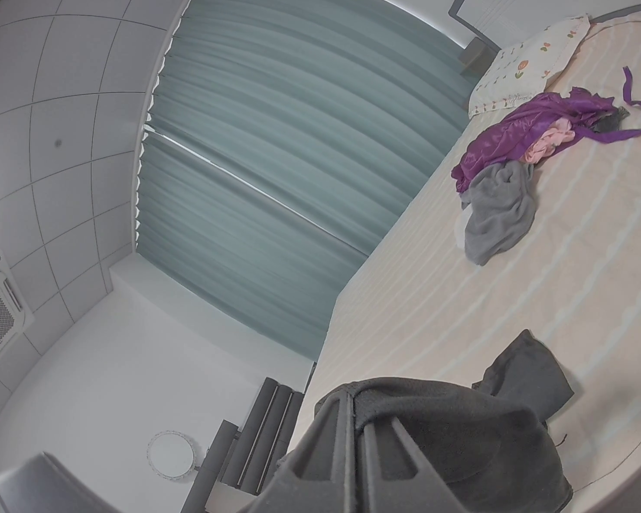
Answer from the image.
measured depth of the surface at [156, 281]: 2.5 m
the surface at [484, 158] ↔ the surface at [156, 281] distance: 3.3 m
the surface at [223, 283] distance from viewpoint: 2.4 m
the surface at [476, 89] vs the surface at [484, 158] farther: the surface at [476, 89]
the surface at [228, 219] camera range: 2.0 m
distance the surface at [375, 107] to the surface at [228, 219]: 1.5 m
the surface at [375, 107] camera depth: 1.3 m
